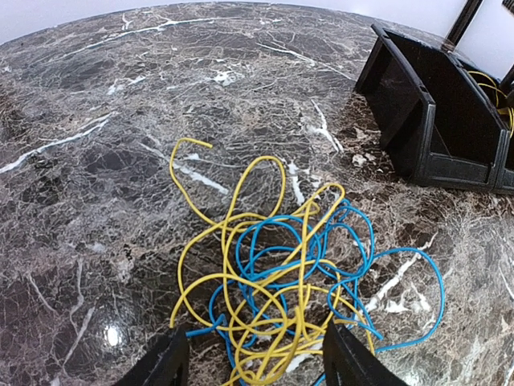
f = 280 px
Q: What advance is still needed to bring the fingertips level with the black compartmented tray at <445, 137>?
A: About 212 millimeters.
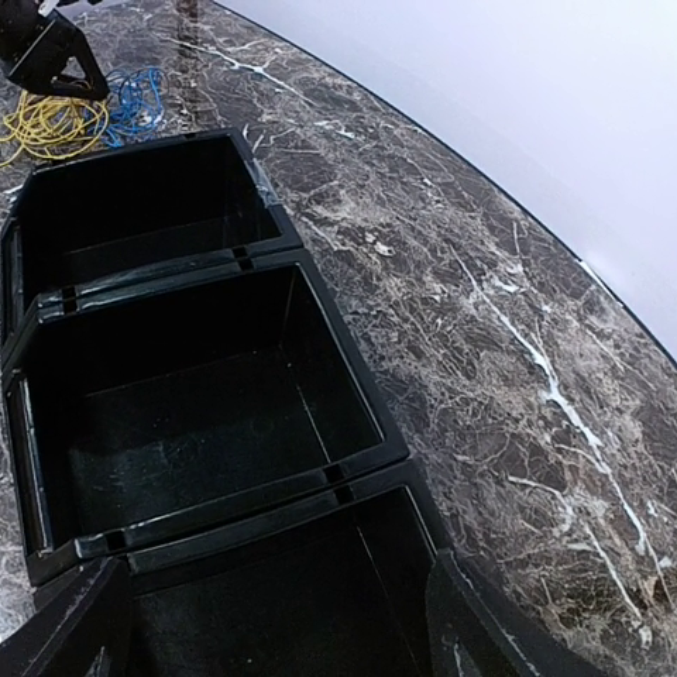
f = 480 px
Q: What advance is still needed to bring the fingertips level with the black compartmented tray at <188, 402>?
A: About 173 millimeters.
